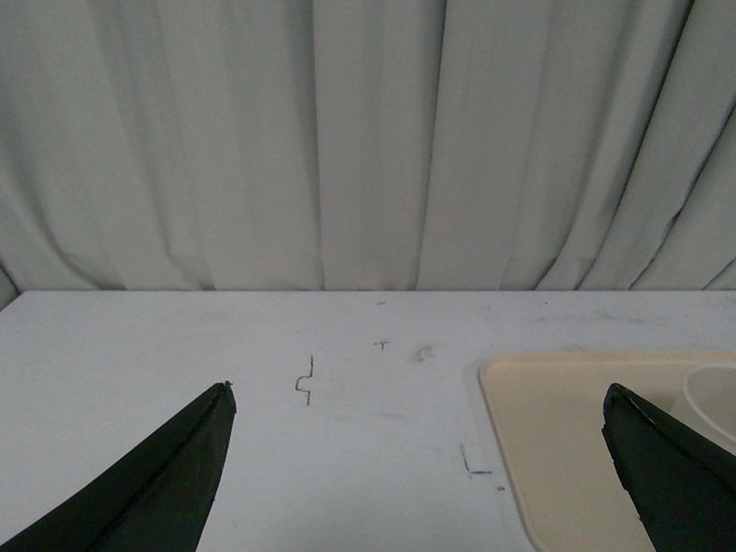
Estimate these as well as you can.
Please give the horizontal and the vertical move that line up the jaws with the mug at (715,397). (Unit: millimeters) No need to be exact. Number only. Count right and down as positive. (275, 196)
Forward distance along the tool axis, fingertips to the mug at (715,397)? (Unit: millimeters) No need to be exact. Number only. 196
